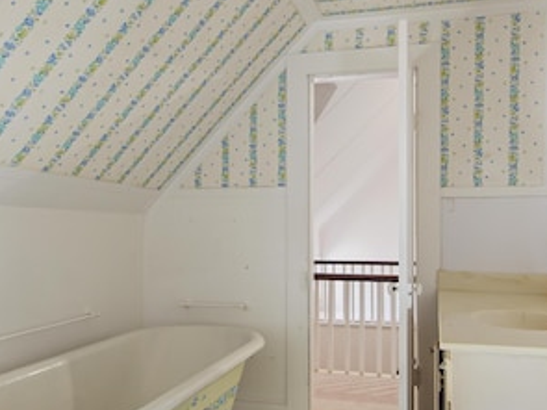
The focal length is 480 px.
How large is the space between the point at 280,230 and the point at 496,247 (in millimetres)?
1265

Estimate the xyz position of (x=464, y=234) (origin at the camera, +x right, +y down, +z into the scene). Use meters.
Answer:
(1.10, 0.17, 2.64)

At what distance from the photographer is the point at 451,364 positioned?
1.36 metres

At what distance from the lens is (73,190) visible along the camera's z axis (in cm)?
249

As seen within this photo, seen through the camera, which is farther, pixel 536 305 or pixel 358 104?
pixel 358 104

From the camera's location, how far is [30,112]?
6.39 ft

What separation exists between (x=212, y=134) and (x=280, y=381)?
1.62 m

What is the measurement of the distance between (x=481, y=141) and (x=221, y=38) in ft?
4.94

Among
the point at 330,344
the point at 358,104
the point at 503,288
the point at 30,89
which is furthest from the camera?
the point at 358,104

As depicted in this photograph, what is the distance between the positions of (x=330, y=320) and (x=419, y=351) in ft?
4.25

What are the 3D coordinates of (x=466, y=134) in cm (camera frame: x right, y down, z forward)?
(111, -39, 268)

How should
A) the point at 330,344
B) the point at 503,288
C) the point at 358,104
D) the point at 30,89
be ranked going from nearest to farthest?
the point at 30,89
the point at 503,288
the point at 330,344
the point at 358,104

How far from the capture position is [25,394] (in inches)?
78.9

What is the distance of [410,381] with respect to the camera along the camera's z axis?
84.7 inches

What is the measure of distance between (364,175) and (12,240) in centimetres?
474

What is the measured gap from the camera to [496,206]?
259cm

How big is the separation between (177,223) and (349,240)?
12.8 feet

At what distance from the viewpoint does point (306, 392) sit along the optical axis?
112 inches

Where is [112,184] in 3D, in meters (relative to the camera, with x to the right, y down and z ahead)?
(-0.87, -0.10, 2.73)

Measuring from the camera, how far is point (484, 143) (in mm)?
2635

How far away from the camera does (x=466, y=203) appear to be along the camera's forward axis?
2.65m

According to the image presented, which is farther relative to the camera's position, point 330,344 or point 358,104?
point 358,104

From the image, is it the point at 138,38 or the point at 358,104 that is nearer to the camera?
the point at 138,38
